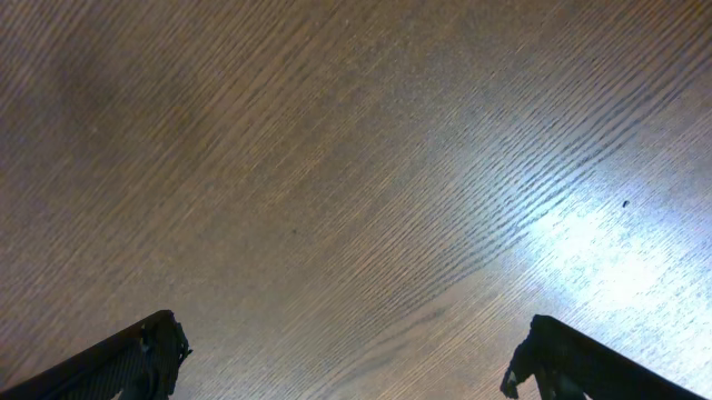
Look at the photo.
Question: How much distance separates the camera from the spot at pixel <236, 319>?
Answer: Roughly 23.7 cm.

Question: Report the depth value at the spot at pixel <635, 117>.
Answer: Roughly 22.2 cm.

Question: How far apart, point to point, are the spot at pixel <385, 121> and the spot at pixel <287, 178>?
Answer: It's about 6.7 cm.

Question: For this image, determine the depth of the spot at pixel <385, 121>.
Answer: Its depth is about 21.2 cm.

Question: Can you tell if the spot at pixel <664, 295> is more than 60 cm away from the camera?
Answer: no

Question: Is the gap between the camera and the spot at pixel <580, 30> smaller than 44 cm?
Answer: yes

